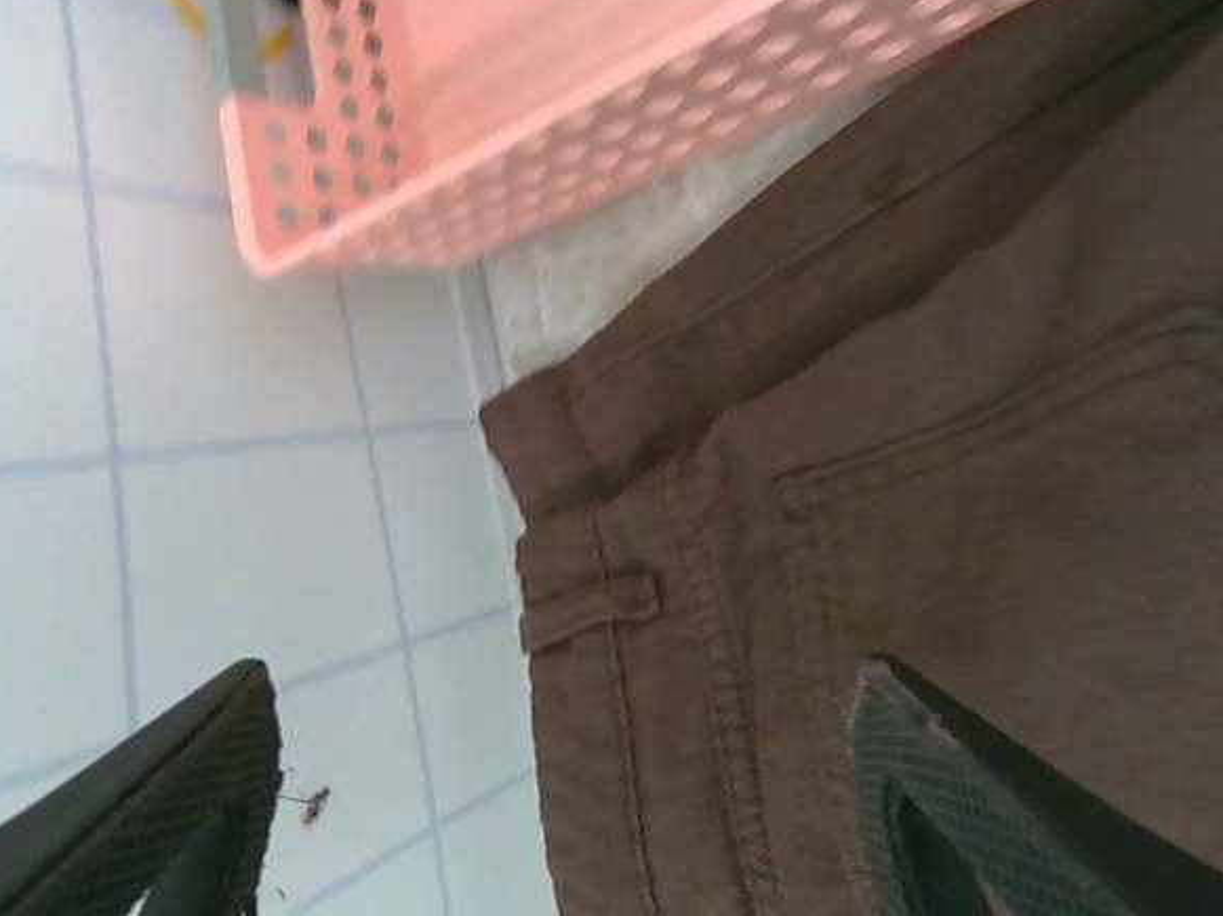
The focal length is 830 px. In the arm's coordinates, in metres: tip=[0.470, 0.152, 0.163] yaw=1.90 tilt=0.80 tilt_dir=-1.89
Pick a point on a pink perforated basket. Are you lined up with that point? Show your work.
Pink perforated basket: pixel (531, 62)
Where the gripper would land if it went straight down: (909, 544)
Error right in the image ≈ -0.134 m
Error up in the image ≈ 0.156 m
Image right, in the arm's axes = (cos(yaw), sin(yaw)) = (cos(1.90), sin(1.90)) = (-0.323, 0.946)
Image up, in the arm's axes = (-sin(yaw), cos(yaw)) = (-0.946, -0.323)
Move = error right × image right + error up × image up = -0.134 × (-0.323, 0.946) + 0.156 × (-0.946, -0.323) = (-0.104, -0.177) m
Goal = tip + move = (0.470, 0.152) + (-0.104, -0.177) = (0.366, -0.025) m
Distance to move = √((-0.104)² + (-0.177)²) = 0.205 m
Lined up (within 0.02 m)? 0.205 ≥ 0.02, so no
